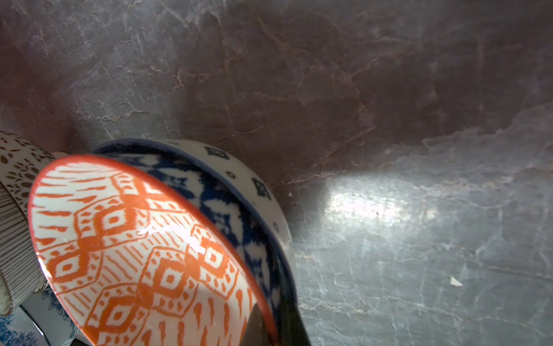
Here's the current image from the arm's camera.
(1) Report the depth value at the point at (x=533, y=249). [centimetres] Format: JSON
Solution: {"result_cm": 11.5}
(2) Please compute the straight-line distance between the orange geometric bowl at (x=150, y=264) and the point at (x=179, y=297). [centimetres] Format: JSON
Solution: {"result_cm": 2.4}
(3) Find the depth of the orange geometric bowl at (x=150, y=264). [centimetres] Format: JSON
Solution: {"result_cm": 14.2}
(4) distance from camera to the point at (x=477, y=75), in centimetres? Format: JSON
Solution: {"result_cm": 9.9}
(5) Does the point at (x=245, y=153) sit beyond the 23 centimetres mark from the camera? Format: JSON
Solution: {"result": false}
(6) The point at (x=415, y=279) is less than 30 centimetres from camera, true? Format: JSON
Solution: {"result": true}
